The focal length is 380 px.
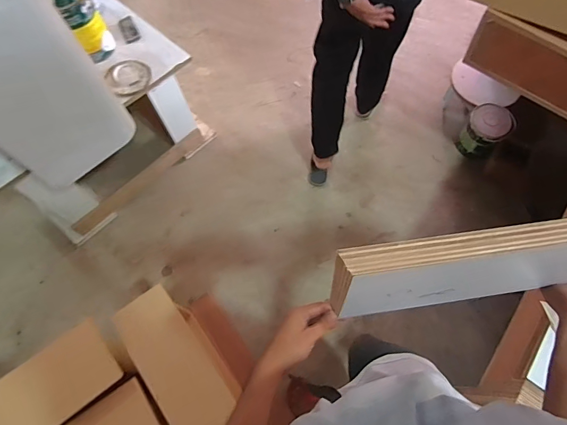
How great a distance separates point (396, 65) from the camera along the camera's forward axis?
6.313 feet

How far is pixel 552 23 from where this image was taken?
940mm

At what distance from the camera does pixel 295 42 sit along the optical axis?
6.873 feet

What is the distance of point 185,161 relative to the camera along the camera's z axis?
6.030ft

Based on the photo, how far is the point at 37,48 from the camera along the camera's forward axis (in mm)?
967

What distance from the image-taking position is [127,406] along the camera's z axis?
1.10m

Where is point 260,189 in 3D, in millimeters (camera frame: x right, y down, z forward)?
(-93, -101, 1711)

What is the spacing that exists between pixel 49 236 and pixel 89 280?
232mm

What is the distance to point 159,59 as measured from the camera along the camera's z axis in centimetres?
145.7

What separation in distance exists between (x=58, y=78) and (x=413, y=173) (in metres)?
1.34

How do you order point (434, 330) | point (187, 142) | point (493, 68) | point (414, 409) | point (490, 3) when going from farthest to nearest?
point (187, 142) → point (434, 330) → point (493, 68) → point (490, 3) → point (414, 409)

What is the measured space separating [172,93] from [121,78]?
19.4 cm

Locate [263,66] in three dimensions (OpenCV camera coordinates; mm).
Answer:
(-97, -802, 2101)

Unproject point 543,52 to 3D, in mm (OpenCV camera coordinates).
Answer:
(761, -469, 1001)

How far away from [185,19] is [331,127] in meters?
1.30

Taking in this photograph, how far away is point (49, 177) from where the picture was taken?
1.18 meters

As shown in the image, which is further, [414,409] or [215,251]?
[215,251]

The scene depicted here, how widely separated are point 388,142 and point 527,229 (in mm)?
1630

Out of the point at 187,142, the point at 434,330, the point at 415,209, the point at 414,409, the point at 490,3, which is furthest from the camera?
the point at 187,142

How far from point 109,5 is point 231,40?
30.43 inches

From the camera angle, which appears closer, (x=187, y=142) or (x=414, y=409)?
(x=414, y=409)

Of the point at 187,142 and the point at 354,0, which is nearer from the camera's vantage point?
the point at 354,0

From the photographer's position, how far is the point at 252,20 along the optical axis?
226.4cm
